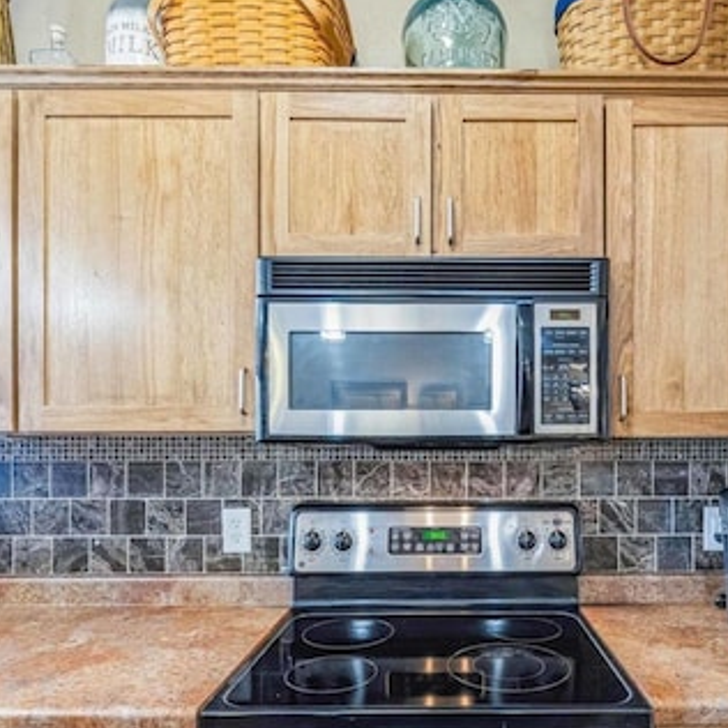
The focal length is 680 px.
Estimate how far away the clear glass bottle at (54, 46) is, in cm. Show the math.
Edge pixels: (28, 61), (75, 61)
Actual span ≈ 11.0 cm
Span in the image = 75 - 28 = 47 px
Distance = focal length · actual span / span in the image = 680 · 11.0 / 47 = 159.1 cm
